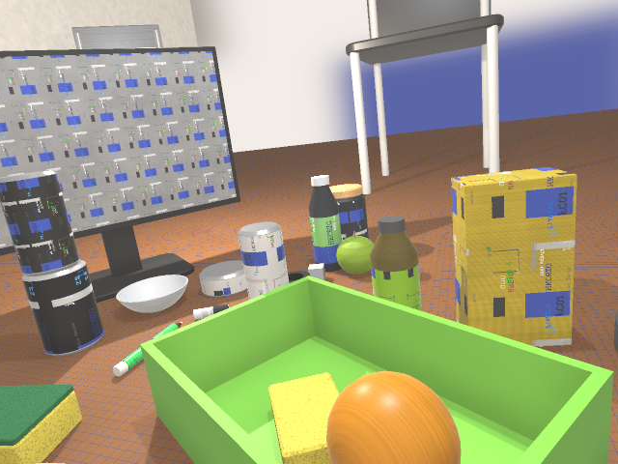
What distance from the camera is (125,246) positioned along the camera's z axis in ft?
2.646

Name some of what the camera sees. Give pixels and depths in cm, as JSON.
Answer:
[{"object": "can", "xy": [223, 279], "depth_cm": 65.3}, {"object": "box", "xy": [516, 253], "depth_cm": 41.1}, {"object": "sponge", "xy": [303, 418], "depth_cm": 32.8}]

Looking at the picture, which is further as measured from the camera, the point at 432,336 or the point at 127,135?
the point at 127,135

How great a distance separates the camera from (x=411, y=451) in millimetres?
230

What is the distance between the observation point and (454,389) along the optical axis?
35.9 centimetres

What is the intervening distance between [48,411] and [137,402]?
0.081 metres

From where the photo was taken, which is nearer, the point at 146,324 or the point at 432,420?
the point at 432,420

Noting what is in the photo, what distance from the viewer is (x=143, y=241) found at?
111.8 cm

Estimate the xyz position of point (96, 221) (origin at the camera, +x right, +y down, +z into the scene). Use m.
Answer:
(-0.390, -0.019, 0.763)

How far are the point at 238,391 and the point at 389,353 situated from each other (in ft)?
0.499

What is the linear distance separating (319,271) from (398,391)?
421mm

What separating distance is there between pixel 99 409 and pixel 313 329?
0.238m

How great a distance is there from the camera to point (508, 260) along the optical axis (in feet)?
1.356

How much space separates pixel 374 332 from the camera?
16.52 inches

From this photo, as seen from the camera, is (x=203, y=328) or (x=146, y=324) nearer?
(x=203, y=328)

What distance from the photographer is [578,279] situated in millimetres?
573

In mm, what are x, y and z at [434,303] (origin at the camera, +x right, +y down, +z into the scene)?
(164, 93, 557)

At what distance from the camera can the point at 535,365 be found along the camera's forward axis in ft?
0.977
